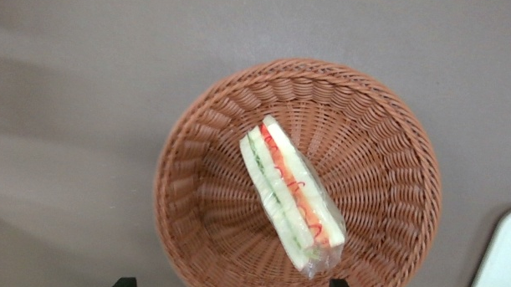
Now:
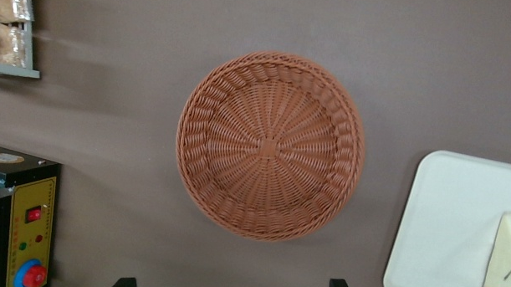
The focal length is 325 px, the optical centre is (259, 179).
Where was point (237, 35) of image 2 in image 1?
[247, 30]
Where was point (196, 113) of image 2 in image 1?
[186, 147]
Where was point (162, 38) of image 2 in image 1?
[131, 29]
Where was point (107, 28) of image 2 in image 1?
[41, 7]
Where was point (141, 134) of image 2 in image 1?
[99, 171]
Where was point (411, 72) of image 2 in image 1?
[499, 95]
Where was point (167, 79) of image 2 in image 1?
[139, 92]
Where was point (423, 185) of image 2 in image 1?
[501, 250]
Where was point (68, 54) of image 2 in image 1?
out of view
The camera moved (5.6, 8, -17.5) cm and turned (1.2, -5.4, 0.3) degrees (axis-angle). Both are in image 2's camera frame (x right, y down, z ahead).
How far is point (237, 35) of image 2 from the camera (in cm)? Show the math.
Match in image 1: (247, 30)
Lens distortion: small
With the camera's turn undone = (247, 30) rotated by (-1.2, 5.4, -0.3) degrees = (277, 38)
Parallax in x = 277 − 237 = 40 px
Pixels from centre = 277 − 259 = 18 px
Depth = (focal length × move right − pixels from centre × move ahead) ÷ parallax = (325 × 5.6 − 18 × (-17.5)) ÷ 40 = (1820 − (-315)) ÷ 40 = 2135 ÷ 40 = 53.4 cm
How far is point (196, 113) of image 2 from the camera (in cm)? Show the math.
Match in image 1: (186, 147)
Lens distortion: small
With the camera's turn undone = (186, 147) rotated by (-1.2, 5.4, -0.3) degrees = (218, 155)
Parallax in y = 155 − 113 = 42 px
Pixels from centre = 155 − 179 = -24 px
Depth = (focal length × move down − pixels from centre × move ahead) ÷ parallax = (325 × 8 − (-24) × (-17.5)) ÷ 42 = (2600 − 420) ÷ 42 = 2180 ÷ 42 = 51.9 cm
